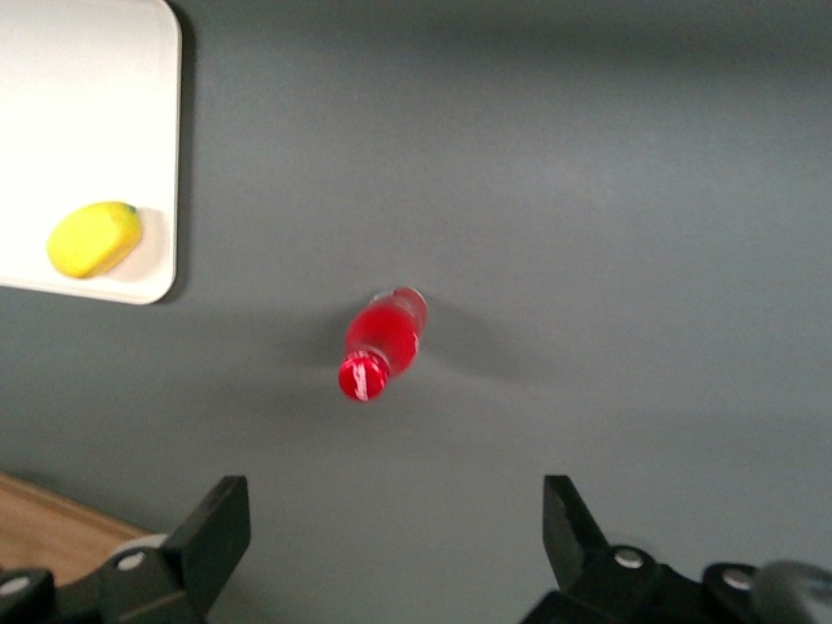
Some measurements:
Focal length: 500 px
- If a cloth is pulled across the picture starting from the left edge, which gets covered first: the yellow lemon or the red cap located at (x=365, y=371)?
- The yellow lemon.
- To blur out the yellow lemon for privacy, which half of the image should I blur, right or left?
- Left.
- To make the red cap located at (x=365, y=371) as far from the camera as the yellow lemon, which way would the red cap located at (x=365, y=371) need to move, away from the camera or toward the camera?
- Away from the camera.
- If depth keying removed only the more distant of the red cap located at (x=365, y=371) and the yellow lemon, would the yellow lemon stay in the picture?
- No.
